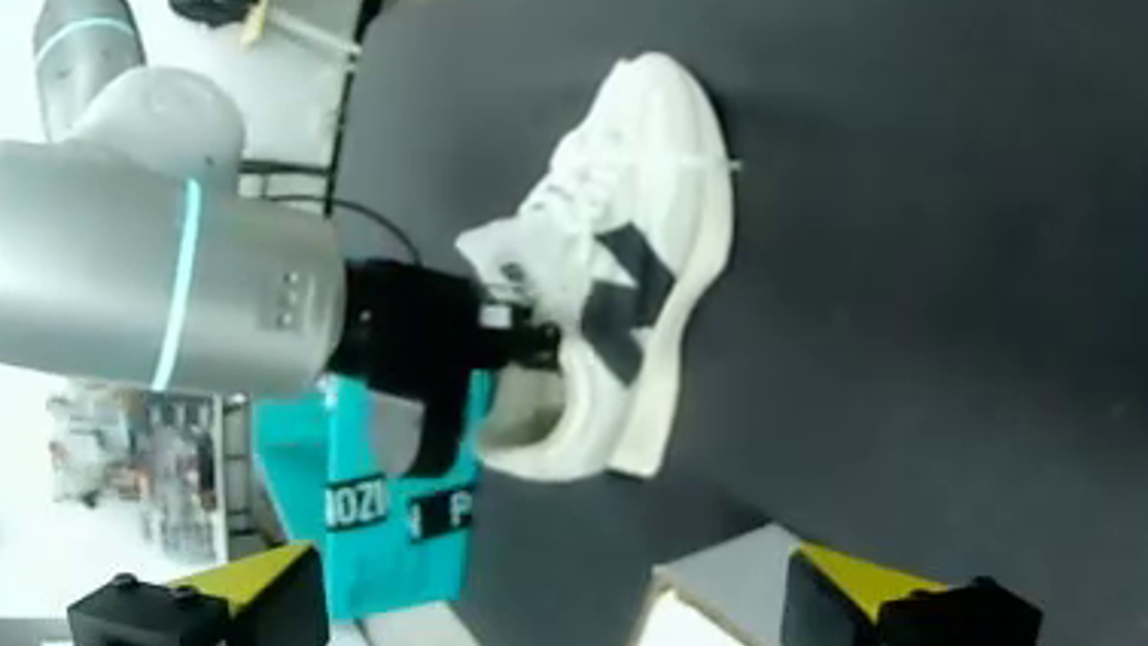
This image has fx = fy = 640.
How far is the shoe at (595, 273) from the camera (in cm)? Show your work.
Physical size: about 24.6 cm
Opposite edges: (595, 95), (595, 473)
Apparent size = 473 - 95 = 378 px
Depth = focal length * physical size / apparent size = 640 * 24.6 / 378 = 41.7 cm
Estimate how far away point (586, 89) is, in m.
0.51
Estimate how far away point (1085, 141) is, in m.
0.21
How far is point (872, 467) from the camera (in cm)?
30.8
